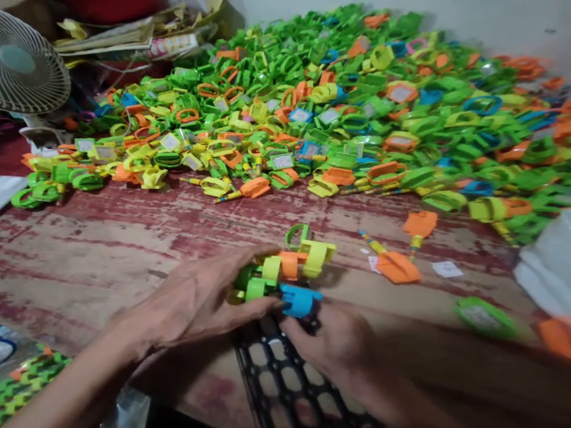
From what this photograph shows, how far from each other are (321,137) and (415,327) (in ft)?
1.531

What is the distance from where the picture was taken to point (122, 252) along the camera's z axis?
34.0cm

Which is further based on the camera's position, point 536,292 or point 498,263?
point 498,263

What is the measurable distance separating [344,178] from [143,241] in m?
0.386

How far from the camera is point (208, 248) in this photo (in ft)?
1.221

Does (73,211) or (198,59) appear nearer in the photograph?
(73,211)

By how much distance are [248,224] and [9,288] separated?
376 mm

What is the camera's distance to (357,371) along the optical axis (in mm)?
226

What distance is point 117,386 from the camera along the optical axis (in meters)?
0.151

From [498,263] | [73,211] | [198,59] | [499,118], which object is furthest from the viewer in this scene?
[198,59]

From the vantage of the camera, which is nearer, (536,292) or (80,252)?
(80,252)

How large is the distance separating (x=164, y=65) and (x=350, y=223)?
0.822 m

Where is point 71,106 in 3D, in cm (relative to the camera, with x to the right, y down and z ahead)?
(-64.3, -43.6, 61.7)

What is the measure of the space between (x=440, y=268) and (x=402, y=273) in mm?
85

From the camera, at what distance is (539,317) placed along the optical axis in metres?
0.389

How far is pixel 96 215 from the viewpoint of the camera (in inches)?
15.06

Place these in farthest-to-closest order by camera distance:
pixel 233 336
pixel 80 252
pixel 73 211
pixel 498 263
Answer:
pixel 498 263, pixel 73 211, pixel 80 252, pixel 233 336

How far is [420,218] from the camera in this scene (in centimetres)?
45.0

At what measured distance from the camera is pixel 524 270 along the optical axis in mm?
417

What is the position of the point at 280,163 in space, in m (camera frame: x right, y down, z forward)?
(-0.014, -0.130, 0.484)

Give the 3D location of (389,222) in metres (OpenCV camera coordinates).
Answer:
(0.170, 0.020, 0.476)

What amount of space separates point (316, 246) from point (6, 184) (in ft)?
2.024

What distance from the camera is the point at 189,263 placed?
8.23 inches
